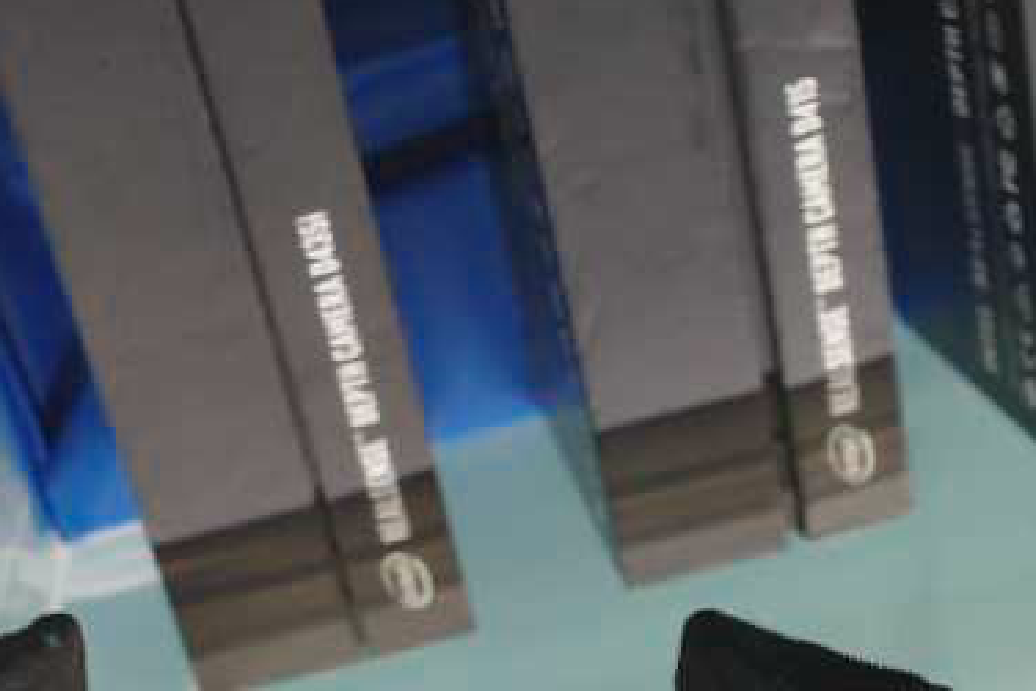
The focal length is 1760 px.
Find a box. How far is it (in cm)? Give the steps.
Pixel: (254, 12)
Edges: (265, 302), (388, 269)
Apparent size = √((388 − 265)² + (302 − 269)²) = 127 px
Real size ≈ 2.1 cm
Depth = focal length × real size / apparent size = 1760 × 2.1 / 127 = 29.1 cm
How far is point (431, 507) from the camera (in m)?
0.312
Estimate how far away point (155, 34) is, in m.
0.271
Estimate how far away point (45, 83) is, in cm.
27.2
